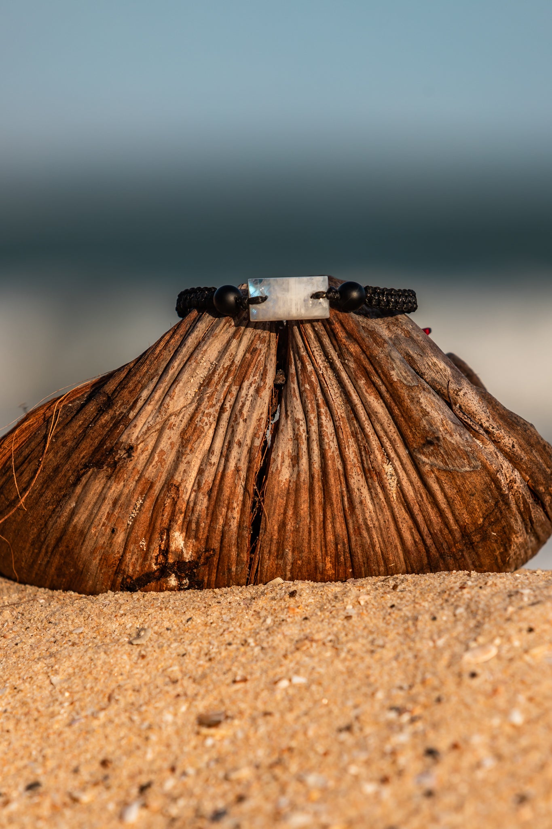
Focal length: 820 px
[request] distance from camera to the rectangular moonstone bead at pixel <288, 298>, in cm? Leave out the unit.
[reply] 23.0
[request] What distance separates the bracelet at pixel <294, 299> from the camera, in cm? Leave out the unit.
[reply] 23.0
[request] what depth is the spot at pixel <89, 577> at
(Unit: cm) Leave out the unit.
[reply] 22.4
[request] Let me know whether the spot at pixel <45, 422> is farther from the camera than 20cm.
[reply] Yes
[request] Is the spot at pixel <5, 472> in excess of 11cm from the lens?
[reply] Yes
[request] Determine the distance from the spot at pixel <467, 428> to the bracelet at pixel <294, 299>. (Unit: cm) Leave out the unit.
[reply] 6.1
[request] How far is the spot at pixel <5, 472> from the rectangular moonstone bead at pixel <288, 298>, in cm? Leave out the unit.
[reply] 9.8
